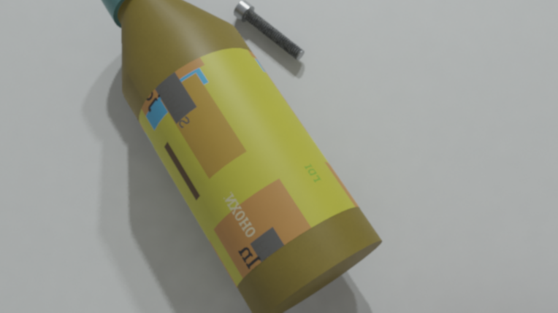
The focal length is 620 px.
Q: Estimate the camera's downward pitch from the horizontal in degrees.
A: 72°
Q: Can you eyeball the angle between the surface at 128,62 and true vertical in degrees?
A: 37°
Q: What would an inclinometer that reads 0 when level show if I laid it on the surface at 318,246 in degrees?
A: 5°
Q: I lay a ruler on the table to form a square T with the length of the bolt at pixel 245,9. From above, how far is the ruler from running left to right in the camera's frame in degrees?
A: 44°
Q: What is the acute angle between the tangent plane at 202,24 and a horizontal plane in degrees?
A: 27°
